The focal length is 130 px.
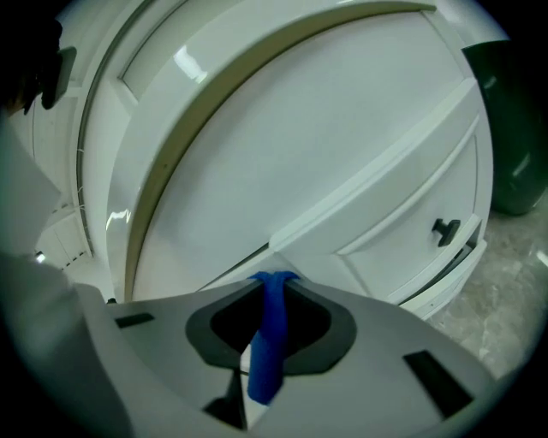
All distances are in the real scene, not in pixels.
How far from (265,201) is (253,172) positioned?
0.02m

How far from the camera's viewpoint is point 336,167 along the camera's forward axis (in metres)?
0.07

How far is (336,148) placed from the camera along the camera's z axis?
0.230 ft

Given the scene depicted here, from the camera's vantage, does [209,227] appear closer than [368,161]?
No

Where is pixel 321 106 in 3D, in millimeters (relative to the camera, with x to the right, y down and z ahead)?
(28, -65, 60)

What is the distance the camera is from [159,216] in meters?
0.10

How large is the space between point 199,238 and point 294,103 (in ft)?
0.41

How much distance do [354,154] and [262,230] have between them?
0.08 m

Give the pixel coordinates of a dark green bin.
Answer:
(515,128)

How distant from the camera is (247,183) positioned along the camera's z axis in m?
0.08

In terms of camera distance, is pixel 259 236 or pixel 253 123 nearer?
pixel 253 123

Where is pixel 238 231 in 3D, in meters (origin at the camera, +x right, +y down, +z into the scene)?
(-0.028, 0.012, 0.101)

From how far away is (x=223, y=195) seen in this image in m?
0.09

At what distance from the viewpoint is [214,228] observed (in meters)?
0.10

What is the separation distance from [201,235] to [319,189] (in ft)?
0.34

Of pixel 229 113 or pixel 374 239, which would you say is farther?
pixel 374 239

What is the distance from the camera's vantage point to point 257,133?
7.0 cm

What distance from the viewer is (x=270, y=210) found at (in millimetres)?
91
